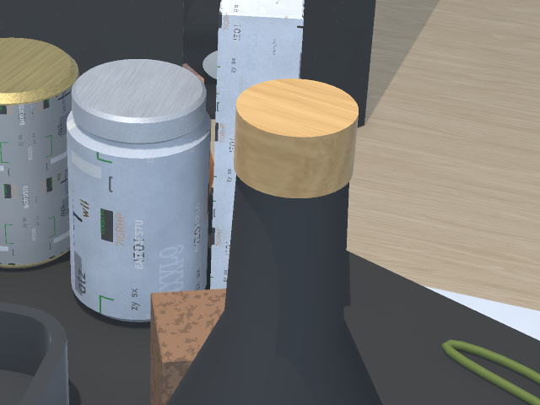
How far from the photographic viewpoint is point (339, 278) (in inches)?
14.79

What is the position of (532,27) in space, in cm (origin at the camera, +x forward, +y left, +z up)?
(314.7, -56.3, 37.5)

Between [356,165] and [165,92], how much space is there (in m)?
1.89

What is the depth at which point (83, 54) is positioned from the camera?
263.8cm

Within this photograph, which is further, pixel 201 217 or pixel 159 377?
pixel 201 217

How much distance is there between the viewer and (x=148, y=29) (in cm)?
261.6

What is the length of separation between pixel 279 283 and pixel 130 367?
39.3cm

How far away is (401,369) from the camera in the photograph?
757 millimetres

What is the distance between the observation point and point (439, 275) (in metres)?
2.33

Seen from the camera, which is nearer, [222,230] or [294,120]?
[294,120]

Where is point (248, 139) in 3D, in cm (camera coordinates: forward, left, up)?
(35.2, 0.5, 1.5)

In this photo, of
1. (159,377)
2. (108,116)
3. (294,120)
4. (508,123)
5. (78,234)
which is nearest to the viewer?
(294,120)

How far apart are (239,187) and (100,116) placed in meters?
0.36

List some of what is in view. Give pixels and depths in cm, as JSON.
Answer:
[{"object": "jar", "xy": [137, 185], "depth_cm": 72.9}]

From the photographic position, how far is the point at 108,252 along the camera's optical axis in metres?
0.75

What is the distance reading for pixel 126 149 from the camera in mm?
722

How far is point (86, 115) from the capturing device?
0.72 meters

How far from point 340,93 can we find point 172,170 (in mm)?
371
